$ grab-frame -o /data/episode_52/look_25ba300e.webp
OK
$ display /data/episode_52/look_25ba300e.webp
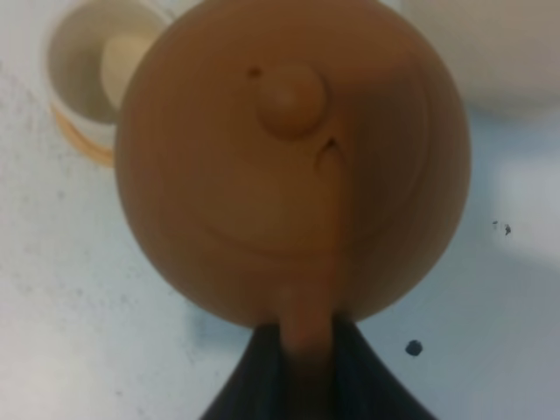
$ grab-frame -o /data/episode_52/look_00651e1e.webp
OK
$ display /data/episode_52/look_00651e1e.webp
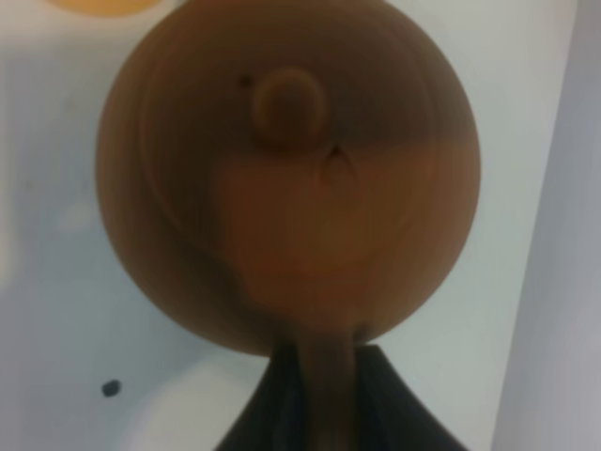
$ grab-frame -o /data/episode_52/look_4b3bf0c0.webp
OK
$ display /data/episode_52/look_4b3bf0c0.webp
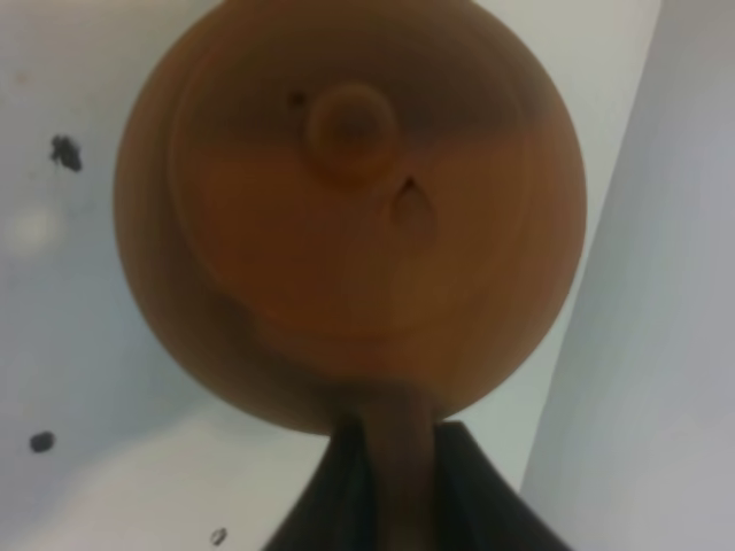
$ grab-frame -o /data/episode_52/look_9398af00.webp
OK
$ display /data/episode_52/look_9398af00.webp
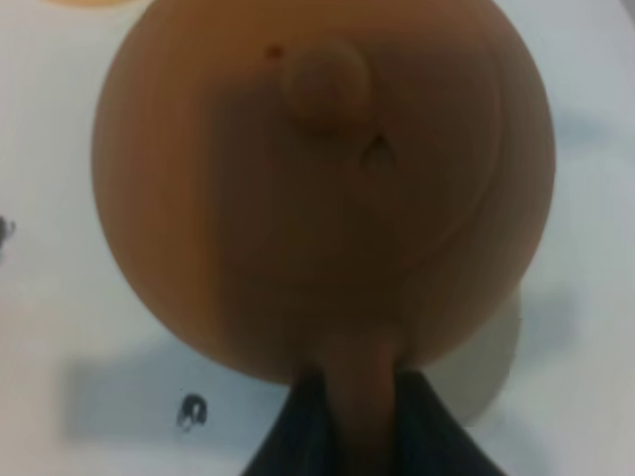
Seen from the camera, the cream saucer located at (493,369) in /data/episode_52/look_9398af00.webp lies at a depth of 10.6 inches.
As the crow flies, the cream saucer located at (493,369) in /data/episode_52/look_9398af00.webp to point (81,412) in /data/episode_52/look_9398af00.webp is 5.9 inches.
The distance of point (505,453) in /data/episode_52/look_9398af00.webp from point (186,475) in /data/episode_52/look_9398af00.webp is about 4.9 inches.
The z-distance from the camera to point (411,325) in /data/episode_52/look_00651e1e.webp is 14.0 inches.
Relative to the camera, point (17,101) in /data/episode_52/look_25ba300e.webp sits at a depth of 9.1 inches.
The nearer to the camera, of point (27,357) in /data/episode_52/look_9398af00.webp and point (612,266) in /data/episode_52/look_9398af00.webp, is point (27,357) in /data/episode_52/look_9398af00.webp.
